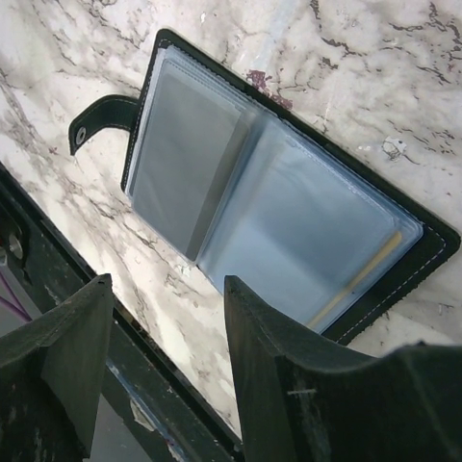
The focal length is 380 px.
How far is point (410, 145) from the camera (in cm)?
12.8
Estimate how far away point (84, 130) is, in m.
0.20
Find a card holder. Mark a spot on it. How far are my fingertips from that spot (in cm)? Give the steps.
Where the fingertips would meet: at (167, 283), depth ≈ 14.9 cm
Card holder: at (246, 190), depth ≈ 17.0 cm
Ahead = object depth − fingertip depth = 17.0 − 14.9 = 2.1 cm
Right of the fingertips ≈ 3.5 cm
Down from the fingertips ≈ -3.9 cm
Distance = √(ahead² + right² + down²) = √(2.1² + 3.5² + (-3.9)²) = 5.6 cm
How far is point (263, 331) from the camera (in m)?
0.09
